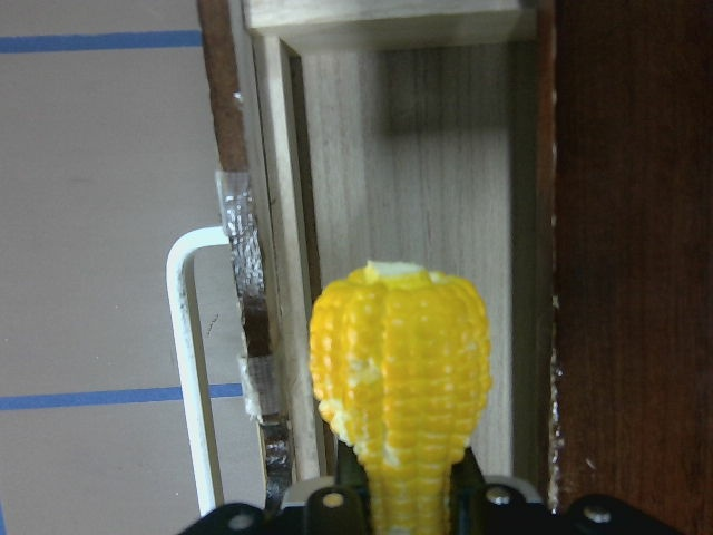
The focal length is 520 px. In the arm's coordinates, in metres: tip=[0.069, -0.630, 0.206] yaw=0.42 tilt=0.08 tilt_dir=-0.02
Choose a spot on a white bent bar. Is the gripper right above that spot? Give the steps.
White bent bar: pixel (179, 264)
Going straight down, the gripper lands at: (357, 307)
Offset right in the image ≈ -0.079 m
Offset up in the image ≈ 0.053 m
Image right, in the arm's axes = (cos(yaw), sin(yaw)) = (cos(0.42), sin(0.42)) = (0.913, 0.408)
Image up, in the arm's axes = (-sin(yaw), cos(yaw)) = (-0.408, 0.913)
Move = offset right * image right + offset up * image up = -0.079 * (0.913, 0.408) + 0.053 * (-0.408, 0.913) = (-0.094, 0.016) m
New position = tip + move = (0.069, -0.630) + (-0.094, 0.016) = (-0.025, -0.614) m
Length of the move = sqrt((-0.094)^2 + 0.016^2) = 0.095 m
Lined up (within 0.02 m)? 0.095 >= 0.02, so no
